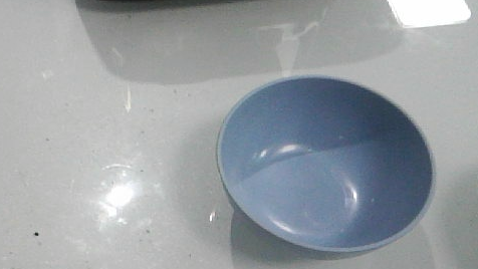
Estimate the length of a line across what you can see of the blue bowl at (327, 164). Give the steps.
Actual span ≈ 13.1 cm
Edges: (224, 124), (426, 204)
Span in pixels = √((426 - 224)² + (204 - 124)²) = 217 px
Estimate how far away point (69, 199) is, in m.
0.361
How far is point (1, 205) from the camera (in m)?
0.359
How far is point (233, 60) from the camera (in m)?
0.429
